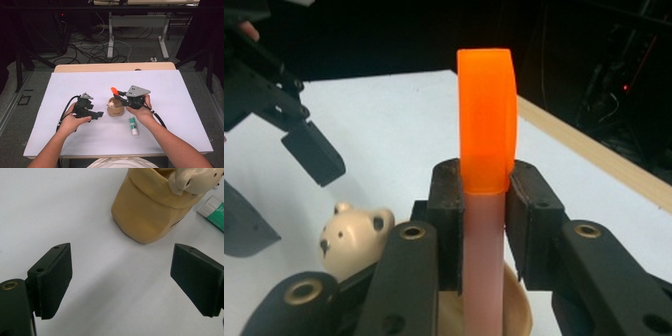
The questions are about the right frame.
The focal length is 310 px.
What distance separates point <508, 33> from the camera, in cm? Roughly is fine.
130 centimetres
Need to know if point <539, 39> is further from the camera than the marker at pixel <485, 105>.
yes
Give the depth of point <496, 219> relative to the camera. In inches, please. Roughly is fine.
4 inches
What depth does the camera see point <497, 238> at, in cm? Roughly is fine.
9 centimetres
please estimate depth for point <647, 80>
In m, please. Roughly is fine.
1.45 metres
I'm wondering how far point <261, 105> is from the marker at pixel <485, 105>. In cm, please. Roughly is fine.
15 centimetres
